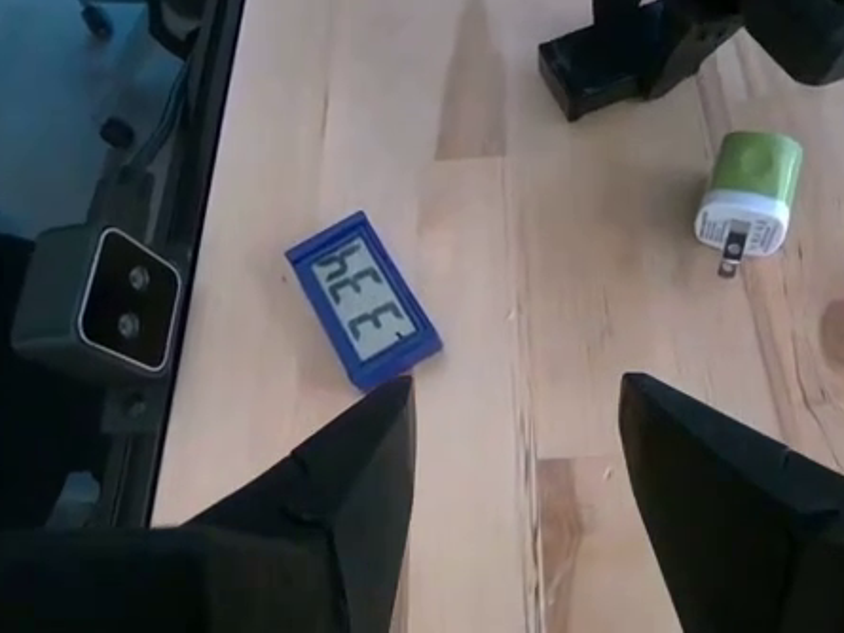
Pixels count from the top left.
(1) Would you mind estimating how wide the green-and-white plug is?
Solution: Roughly 28 mm
(2) What would a ruler say the green-and-white plug is, lengthwise?
Solution: Roughly 52 mm
(3) Camera-to-green-and-white plug range?
Solution: Roughly 210 mm
